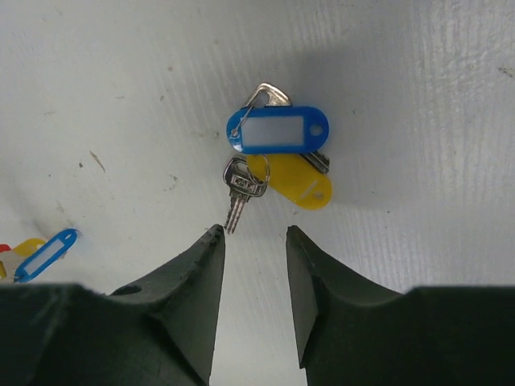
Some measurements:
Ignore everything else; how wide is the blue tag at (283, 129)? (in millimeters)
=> about 21 mm
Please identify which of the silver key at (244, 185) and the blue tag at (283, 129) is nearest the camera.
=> the blue tag
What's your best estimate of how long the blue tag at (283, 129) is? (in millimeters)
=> about 48 mm
